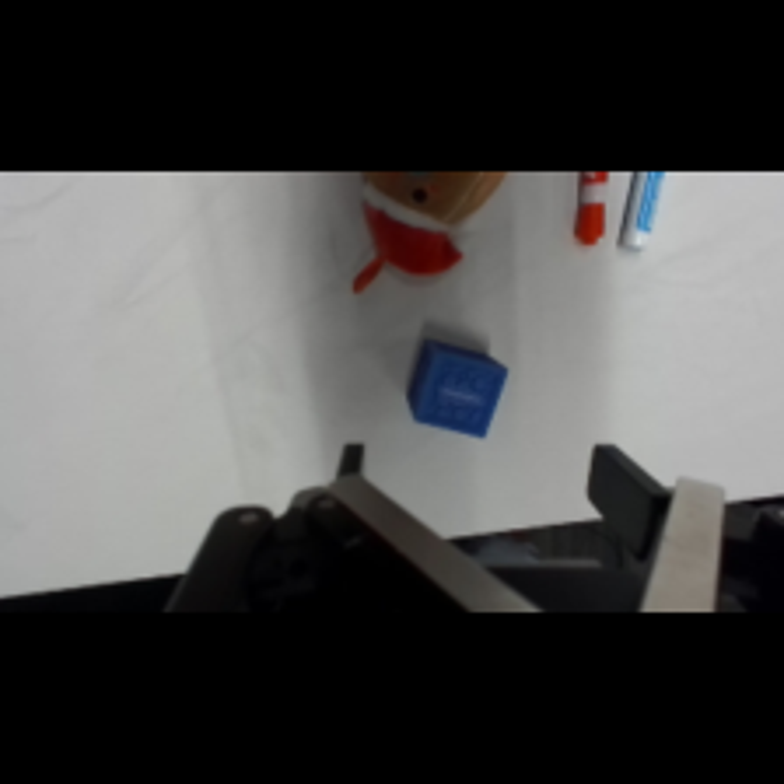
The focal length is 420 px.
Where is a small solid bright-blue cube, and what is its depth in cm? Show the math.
Position in the image: (460, 390)
Edges: (444, 429), (467, 351)
Size in pixels = √((467 − 444)² + (429 − 351)²) = 81 px
Actual size ≈ 5.9 cm
Depth = focal length × actual size / size in pixels = 420 × 5.9 / 81 = 30.6 cm
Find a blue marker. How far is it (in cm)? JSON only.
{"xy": [642, 225], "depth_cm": 30.9}
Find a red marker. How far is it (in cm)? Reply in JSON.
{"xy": [589, 229], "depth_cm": 31.0}
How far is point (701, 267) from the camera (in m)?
0.336
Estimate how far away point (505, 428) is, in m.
0.365
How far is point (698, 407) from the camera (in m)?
0.369
